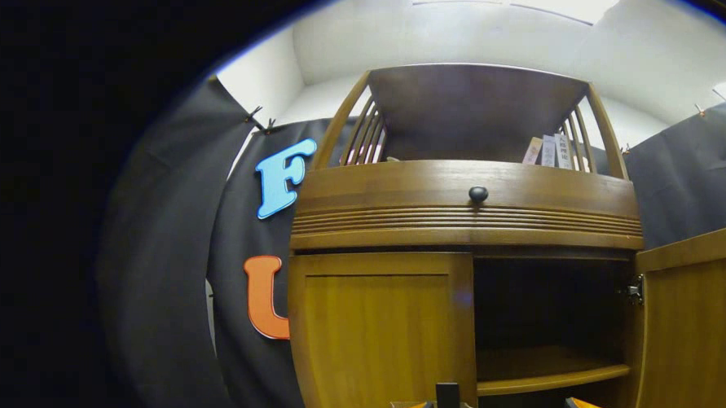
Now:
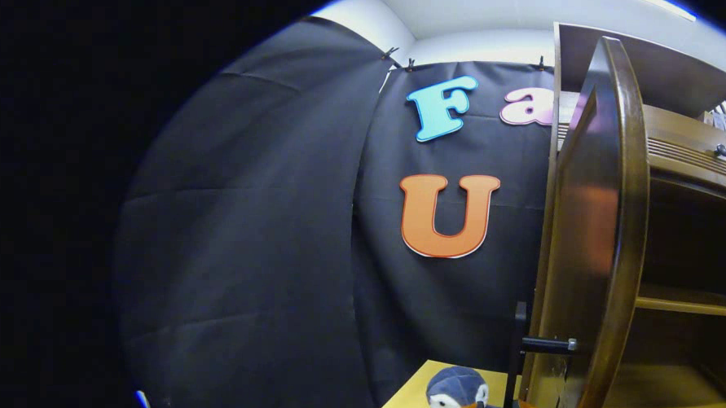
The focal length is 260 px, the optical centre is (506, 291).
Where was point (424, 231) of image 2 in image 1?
[266, 314]
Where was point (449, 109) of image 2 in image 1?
[287, 180]
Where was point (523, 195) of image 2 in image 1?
hidden
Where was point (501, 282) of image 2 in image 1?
hidden
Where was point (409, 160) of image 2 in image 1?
[250, 239]
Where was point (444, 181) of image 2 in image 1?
[279, 262]
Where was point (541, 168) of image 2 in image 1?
hidden
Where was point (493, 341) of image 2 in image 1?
out of view
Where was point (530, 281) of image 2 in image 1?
hidden
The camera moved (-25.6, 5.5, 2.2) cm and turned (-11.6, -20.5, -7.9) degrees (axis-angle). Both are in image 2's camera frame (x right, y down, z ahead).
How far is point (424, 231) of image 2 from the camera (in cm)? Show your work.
In image 1: (266, 314)
Lens distortion: too large to triangulate
Depth by eye ≈ 73.6 cm
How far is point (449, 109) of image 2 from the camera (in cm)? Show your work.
In image 1: (287, 180)
Lens distortion: too large to triangulate
Depth by eye ≈ 65.5 cm
